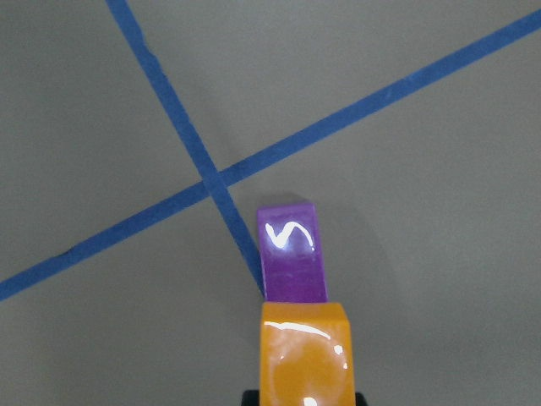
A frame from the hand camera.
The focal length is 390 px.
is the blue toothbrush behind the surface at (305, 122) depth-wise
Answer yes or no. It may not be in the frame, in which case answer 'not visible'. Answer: not visible
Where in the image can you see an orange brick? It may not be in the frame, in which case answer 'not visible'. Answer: (304, 350)
